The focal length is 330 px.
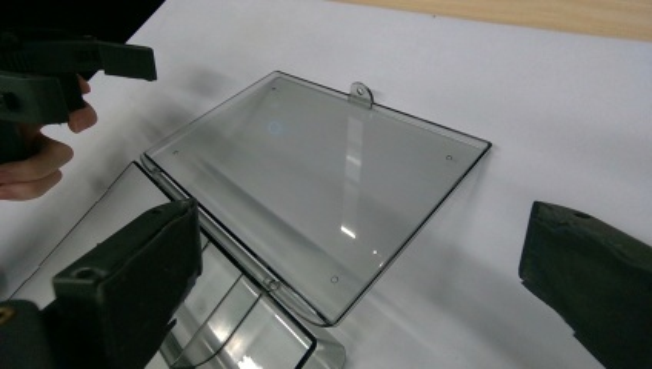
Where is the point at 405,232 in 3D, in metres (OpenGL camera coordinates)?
(0.042, -0.024, -0.172)

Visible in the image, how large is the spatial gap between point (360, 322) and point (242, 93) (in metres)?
0.213

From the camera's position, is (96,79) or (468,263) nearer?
(468,263)

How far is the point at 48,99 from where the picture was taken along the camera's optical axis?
16.4 centimetres

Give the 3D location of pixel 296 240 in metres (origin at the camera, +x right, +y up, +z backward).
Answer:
(-0.017, -0.032, -0.196)

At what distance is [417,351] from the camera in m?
0.145

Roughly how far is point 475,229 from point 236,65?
256mm

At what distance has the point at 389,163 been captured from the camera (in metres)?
0.195

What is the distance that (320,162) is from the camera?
8.53 inches

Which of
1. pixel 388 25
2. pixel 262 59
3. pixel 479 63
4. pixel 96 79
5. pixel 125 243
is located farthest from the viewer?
pixel 96 79

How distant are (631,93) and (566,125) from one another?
0.031 m

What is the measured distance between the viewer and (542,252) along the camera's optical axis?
7.9 cm

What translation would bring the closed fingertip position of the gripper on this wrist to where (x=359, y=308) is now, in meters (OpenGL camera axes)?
(0.008, -0.052, -0.051)

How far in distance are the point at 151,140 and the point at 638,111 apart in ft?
1.137

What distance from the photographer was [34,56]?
0.224m

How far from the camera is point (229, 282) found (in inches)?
7.81

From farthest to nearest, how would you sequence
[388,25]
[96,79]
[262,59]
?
[96,79]
[262,59]
[388,25]

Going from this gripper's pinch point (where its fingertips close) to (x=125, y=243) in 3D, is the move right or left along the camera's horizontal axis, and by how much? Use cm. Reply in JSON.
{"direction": "left", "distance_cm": 4.7}

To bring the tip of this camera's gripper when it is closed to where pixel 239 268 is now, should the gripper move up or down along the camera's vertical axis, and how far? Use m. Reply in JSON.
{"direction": "down", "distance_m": 0.028}

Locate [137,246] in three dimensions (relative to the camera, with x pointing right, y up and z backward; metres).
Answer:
(-0.035, -0.011, -0.062)

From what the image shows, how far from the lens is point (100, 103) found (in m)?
0.395

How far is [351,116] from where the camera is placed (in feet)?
0.738

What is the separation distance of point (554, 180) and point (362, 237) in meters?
0.096

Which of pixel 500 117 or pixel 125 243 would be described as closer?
pixel 125 243

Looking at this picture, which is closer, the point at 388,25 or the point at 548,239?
the point at 548,239

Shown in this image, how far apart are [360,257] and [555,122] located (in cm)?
12.0

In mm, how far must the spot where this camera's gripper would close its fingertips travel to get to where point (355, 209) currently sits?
78
